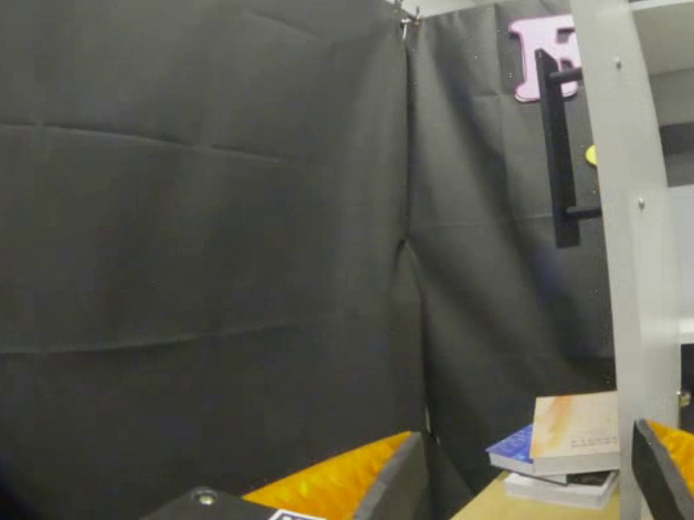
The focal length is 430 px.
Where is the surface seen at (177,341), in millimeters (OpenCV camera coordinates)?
(-392, 202, 864)

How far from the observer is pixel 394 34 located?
3.368 feet

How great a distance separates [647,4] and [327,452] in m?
1.283

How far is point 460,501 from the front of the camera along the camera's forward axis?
95.3 centimetres

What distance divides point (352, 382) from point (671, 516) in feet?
3.405

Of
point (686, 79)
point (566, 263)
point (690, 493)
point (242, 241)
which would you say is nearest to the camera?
point (690, 493)

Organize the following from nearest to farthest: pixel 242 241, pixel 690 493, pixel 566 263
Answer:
pixel 690 493 < pixel 566 263 < pixel 242 241

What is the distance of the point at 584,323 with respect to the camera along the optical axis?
27.67 inches

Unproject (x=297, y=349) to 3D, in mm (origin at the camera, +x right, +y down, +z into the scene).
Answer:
(-138, 252, 1043)

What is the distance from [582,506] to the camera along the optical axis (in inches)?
14.15

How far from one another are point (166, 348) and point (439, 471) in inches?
29.05

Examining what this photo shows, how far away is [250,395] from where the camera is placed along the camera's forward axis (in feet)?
3.138

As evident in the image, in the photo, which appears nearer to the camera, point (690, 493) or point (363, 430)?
point (690, 493)

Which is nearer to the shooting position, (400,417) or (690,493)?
(690,493)

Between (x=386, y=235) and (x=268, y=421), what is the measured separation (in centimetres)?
60.5

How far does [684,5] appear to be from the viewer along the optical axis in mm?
301

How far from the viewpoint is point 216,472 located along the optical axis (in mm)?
861

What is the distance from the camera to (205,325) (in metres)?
0.913

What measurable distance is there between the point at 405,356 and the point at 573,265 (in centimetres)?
46.5

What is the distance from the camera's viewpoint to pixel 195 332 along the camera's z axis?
2.933 ft

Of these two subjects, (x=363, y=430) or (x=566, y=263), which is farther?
(x=363, y=430)

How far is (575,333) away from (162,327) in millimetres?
859

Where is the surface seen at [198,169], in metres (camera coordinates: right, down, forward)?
(-0.361, -0.217, 0.914)
